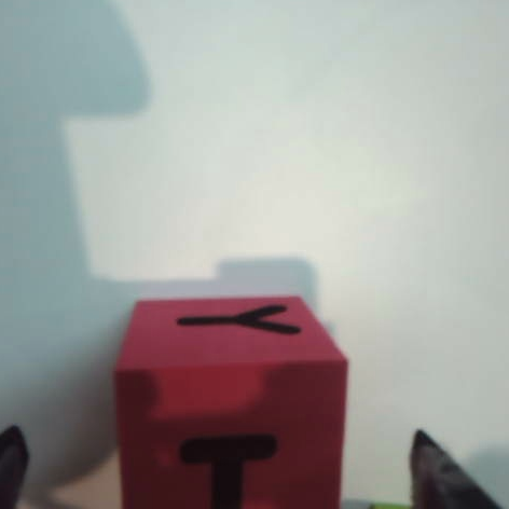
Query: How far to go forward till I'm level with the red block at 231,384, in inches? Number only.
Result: 0.5
